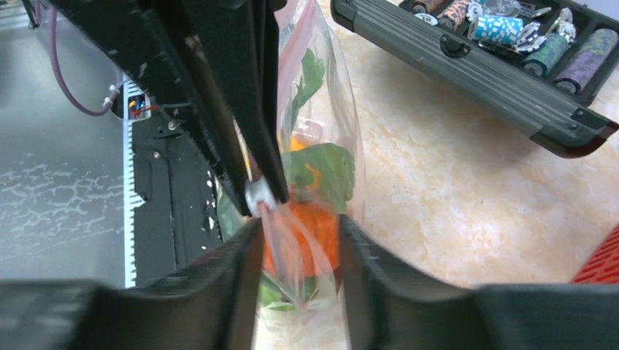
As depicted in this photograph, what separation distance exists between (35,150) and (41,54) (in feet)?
0.741

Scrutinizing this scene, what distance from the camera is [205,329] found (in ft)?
0.185

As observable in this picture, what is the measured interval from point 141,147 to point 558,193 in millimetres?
624

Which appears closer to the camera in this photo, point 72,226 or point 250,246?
point 250,246

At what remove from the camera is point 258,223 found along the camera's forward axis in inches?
4.91

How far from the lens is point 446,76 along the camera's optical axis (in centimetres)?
34.1

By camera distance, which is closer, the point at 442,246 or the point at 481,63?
the point at 481,63

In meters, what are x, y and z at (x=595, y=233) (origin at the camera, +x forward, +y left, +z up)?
(0.417, -0.381, -0.075)

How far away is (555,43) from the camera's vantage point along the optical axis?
473 millimetres

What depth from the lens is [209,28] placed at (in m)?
0.078

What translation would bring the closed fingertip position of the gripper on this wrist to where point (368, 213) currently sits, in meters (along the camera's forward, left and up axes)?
(0.291, -0.086, -0.030)

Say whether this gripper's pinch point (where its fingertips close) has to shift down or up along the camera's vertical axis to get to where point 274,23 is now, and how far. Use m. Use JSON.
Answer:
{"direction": "up", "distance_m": 0.082}

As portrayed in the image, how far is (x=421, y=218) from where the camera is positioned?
43.4 centimetres

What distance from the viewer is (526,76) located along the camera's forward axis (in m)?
0.303

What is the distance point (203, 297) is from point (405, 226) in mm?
401

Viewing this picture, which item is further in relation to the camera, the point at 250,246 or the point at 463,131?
the point at 463,131

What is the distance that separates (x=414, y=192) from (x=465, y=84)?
6.72 inches

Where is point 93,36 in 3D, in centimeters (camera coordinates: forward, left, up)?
(7.5, 5.2, 3.4)

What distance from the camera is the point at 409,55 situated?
35.7cm

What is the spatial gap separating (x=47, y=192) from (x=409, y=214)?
0.527 m

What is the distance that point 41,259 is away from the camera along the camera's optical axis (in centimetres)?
41.7

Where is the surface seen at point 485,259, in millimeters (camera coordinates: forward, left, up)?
(407, -228, -108)

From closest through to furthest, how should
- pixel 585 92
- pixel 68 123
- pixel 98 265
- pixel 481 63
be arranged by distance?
pixel 481 63, pixel 98 265, pixel 585 92, pixel 68 123

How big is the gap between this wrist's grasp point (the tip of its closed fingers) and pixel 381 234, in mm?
300

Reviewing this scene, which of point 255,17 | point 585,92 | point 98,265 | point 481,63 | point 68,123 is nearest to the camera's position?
point 255,17

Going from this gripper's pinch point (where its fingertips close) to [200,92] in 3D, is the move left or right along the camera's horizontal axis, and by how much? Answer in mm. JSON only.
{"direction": "left", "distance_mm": 27}

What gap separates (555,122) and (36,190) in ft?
2.185
